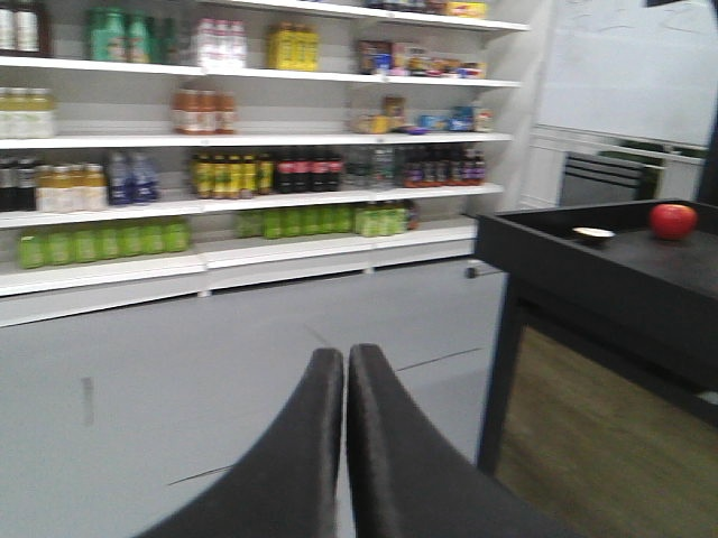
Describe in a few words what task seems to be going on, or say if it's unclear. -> unclear, nothing being handled yet
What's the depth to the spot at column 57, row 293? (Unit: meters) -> 2.26 m
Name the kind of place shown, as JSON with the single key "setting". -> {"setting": "store"}
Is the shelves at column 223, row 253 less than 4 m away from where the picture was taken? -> Yes
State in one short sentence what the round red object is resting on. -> The round red object is on a black counter.
